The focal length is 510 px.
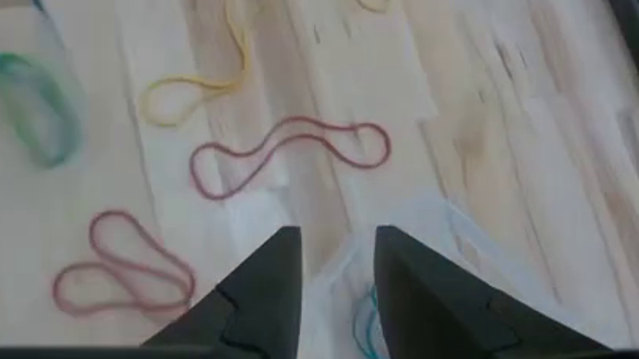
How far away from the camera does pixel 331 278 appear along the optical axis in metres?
0.335

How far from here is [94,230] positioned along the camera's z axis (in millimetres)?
292

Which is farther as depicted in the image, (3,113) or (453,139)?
(453,139)

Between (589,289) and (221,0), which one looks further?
(589,289)

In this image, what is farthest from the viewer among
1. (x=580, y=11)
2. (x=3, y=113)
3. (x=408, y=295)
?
(x=580, y=11)

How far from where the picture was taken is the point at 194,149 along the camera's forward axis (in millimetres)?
322

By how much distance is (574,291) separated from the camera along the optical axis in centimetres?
39.7

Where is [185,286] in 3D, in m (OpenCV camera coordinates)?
(-0.081, 0.064, 0.302)

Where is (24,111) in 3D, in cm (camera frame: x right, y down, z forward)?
(-17.8, -4.1, 29.3)

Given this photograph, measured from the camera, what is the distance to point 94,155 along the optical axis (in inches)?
11.86

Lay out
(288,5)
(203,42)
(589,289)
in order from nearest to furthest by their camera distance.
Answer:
(203,42) < (288,5) < (589,289)

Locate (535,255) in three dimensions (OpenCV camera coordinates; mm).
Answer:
(161, 56, 393)

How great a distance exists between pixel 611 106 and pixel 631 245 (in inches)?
4.79

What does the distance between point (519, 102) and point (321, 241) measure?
212 mm

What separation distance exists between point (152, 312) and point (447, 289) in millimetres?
253

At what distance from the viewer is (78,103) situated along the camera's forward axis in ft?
0.999

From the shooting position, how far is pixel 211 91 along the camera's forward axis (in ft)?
1.101

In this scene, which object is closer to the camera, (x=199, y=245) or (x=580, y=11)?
(x=199, y=245)

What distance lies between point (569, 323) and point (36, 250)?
36.7 cm

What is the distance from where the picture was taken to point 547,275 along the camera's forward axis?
1.290 ft

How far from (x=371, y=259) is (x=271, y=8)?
0.633ft

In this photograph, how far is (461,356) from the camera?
6.7 cm

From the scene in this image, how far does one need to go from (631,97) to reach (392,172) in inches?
10.24
